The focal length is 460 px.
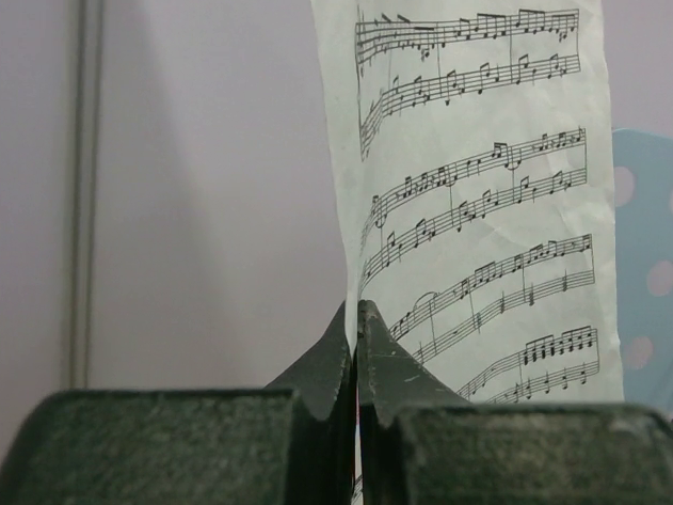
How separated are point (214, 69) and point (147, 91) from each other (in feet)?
0.291

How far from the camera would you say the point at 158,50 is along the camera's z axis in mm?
569

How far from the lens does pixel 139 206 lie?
2.119 ft

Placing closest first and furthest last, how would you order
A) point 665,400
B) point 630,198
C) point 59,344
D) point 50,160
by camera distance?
point 630,198, point 665,400, point 50,160, point 59,344

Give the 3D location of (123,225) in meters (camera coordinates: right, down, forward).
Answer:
(-0.296, -0.037, 0.655)

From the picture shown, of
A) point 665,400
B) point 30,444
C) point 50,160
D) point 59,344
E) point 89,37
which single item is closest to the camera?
point 30,444

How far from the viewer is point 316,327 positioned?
734 millimetres

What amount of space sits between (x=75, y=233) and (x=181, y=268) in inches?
5.89

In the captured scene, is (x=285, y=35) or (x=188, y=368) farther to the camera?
(x=188, y=368)

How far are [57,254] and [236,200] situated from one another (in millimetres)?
263

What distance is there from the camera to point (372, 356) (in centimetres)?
9.6

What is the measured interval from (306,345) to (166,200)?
1.000ft

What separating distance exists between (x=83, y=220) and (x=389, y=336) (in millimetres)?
653

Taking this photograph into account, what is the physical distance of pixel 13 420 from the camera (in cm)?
66.4

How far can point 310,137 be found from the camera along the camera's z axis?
62.4cm

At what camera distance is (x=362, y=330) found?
0.377 feet

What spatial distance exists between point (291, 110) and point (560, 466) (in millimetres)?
617

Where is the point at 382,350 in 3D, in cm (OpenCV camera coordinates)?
(1.0, 2.1, 10.1)

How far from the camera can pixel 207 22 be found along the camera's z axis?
562mm

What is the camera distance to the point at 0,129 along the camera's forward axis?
584 millimetres

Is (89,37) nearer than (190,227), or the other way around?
(89,37)

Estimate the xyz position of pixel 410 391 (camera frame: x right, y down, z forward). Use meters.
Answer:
(0.013, 0.024, 0.080)

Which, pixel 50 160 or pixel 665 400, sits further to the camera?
pixel 50 160
